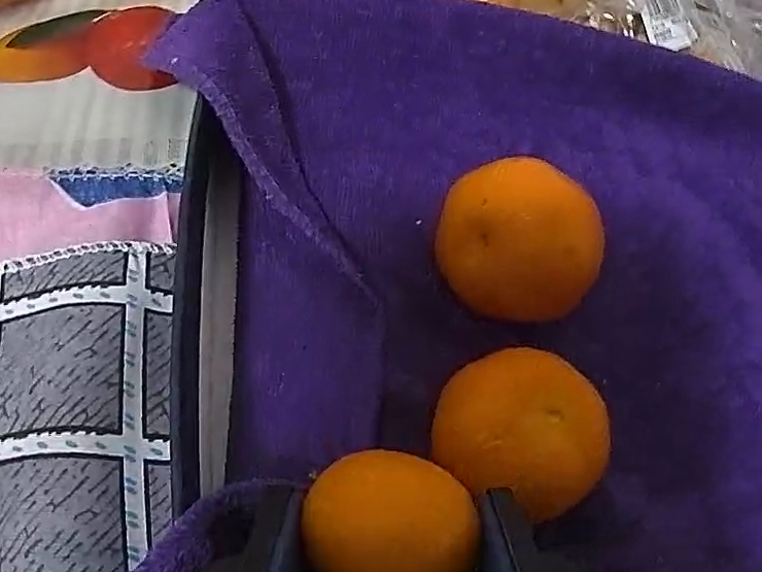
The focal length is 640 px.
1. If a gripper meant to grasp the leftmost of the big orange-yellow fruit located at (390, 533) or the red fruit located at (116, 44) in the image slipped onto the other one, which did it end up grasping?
the big orange-yellow fruit
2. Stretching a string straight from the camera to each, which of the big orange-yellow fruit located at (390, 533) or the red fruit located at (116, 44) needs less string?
the big orange-yellow fruit
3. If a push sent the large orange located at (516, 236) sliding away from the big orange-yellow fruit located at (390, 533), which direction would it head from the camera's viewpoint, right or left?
right
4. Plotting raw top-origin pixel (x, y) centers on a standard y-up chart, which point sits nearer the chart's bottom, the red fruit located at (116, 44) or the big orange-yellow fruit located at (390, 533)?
the red fruit
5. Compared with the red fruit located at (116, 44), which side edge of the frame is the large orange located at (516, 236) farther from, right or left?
left
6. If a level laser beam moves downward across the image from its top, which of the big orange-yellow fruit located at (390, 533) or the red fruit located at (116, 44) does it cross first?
the red fruit
